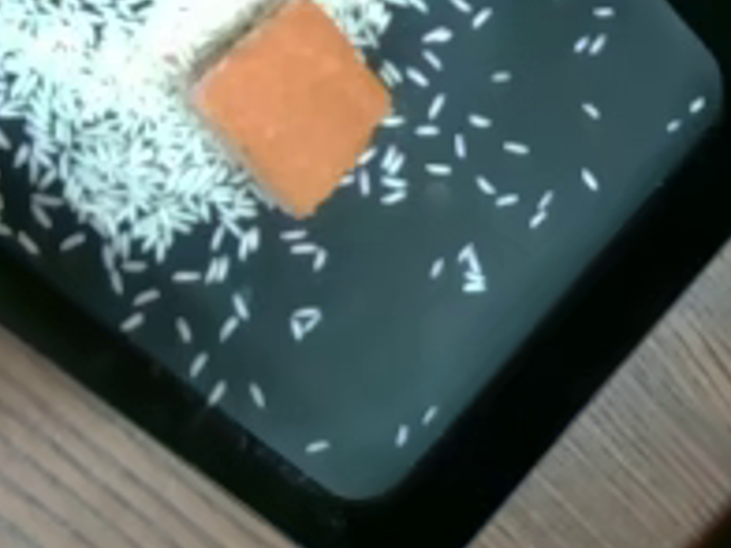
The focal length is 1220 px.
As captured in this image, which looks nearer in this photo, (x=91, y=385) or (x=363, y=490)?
(x=91, y=385)

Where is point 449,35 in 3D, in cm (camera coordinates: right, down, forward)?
(2.3, -6.3, 32.9)

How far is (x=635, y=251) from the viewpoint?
341mm

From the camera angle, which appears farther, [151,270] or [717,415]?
[717,415]

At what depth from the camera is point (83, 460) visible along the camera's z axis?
32.7 centimetres

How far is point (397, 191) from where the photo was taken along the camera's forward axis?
0.331 metres

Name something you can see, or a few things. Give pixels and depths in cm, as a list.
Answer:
- black tray [546,251]: 34.1 cm

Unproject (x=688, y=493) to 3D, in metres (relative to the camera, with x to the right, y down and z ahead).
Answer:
(0.099, 0.068, 0.361)

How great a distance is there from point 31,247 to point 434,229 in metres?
0.098

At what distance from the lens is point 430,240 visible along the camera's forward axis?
335mm

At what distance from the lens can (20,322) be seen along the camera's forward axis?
1.023ft

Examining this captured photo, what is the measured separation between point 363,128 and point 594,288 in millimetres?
83

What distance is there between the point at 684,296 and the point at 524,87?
7.9cm

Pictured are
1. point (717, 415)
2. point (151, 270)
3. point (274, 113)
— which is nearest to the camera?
point (274, 113)

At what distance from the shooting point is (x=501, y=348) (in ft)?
1.123

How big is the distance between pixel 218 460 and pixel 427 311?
0.219 feet

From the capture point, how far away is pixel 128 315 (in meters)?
0.323

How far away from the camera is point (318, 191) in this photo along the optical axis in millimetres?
305
